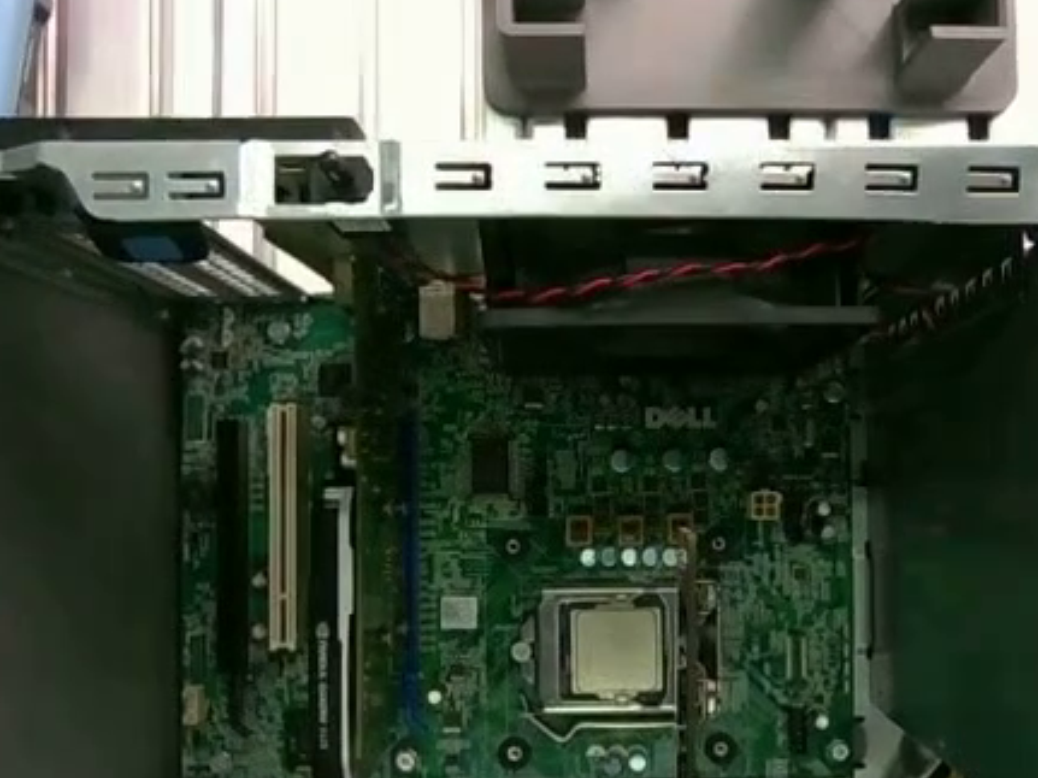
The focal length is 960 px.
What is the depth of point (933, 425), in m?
0.29
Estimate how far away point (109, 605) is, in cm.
28.8
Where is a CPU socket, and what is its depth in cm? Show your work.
Position in the image: (603, 639)
Edge pixels: (606, 588), (606, 716)
Size in pixels = 716 - 588 = 128 px
Physical size ≈ 4.6 cm
Depth = focal length * physical size / size in pixels = 960 * 4.6 / 128 = 34.5 cm
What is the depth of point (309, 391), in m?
0.35
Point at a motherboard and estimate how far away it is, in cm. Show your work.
Position in the image: (444, 545)
Edge pixels: (184, 640), (851, 640)
Size in pixels = 851 - 184 = 667 px
Physical size ≈ 24.1 cm
Depth = focal length * physical size / size in pixels = 960 * 24.1 / 667 = 34.7 cm
